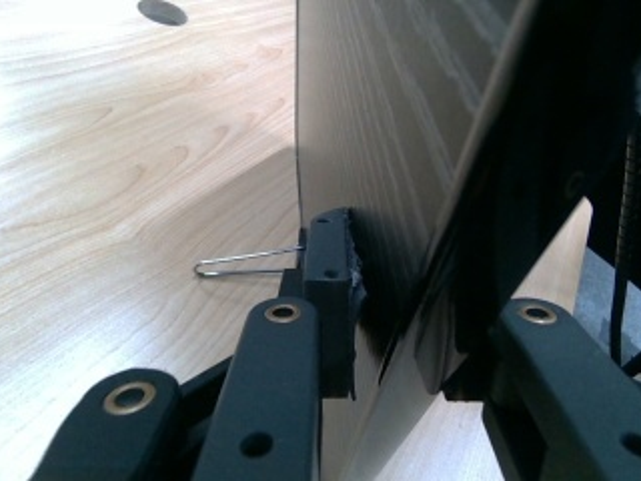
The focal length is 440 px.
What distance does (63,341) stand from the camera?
0.232m

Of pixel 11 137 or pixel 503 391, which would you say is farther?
pixel 11 137

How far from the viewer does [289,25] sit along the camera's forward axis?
1.797ft

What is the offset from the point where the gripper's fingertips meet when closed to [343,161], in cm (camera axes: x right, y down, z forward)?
(-0.6, -3.0, 4.3)

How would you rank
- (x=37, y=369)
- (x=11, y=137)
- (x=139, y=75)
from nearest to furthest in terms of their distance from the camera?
(x=37, y=369), (x=11, y=137), (x=139, y=75)

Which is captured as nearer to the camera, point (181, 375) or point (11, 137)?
point (181, 375)

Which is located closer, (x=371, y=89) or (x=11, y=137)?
(x=371, y=89)

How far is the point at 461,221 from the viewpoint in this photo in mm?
55

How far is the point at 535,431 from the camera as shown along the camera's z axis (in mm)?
70

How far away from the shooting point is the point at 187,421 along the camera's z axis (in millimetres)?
68

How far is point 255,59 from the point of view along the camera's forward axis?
47.1cm

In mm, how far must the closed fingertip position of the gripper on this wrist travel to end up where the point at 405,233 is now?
39

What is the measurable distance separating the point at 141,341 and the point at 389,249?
0.680 ft

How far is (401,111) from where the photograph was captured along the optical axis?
0.074m

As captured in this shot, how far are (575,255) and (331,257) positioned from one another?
0.460 metres

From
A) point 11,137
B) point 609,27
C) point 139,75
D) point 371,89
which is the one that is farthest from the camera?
point 139,75

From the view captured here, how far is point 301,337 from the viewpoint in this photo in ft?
0.234

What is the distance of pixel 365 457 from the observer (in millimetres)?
119

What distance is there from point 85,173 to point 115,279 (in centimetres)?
8.8

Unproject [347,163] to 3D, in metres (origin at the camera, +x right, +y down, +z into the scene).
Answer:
(0.009, -0.026, 0.145)

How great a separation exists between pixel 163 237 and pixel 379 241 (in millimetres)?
235

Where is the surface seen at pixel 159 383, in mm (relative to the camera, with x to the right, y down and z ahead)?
(-23, 21, 64)

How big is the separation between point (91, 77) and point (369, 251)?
360 millimetres

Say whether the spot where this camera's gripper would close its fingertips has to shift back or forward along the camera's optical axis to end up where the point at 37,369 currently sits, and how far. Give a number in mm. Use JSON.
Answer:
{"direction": "forward", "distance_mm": 108}

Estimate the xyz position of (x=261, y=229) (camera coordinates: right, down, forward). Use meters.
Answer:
(-0.044, -0.008, 0.327)

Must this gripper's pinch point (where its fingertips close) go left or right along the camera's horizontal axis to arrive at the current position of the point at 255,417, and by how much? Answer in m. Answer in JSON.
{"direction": "left", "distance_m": 0.023}

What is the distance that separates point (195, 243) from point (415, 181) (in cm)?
25.3
